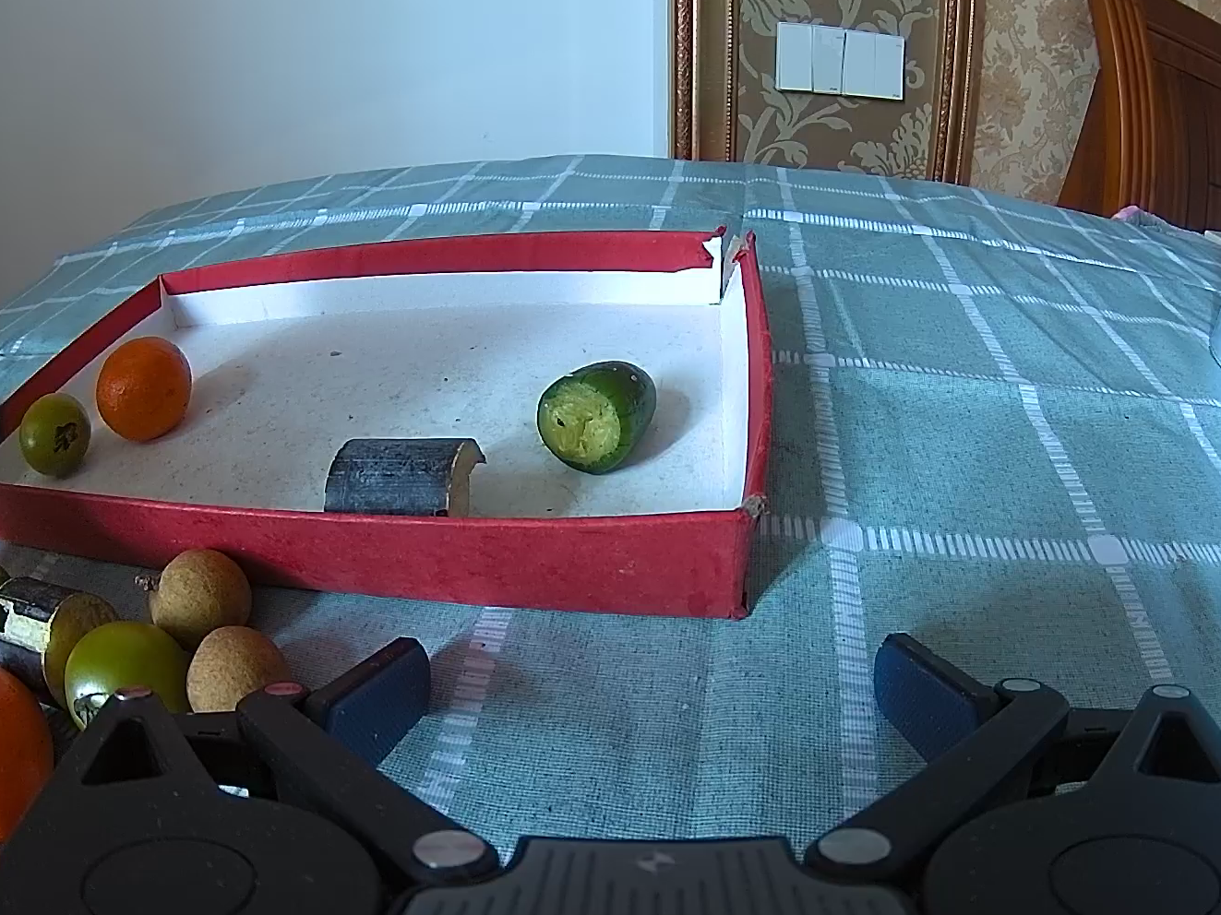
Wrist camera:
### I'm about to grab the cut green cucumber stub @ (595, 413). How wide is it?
3.1 centimetres

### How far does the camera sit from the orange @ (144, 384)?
21.3 centimetres

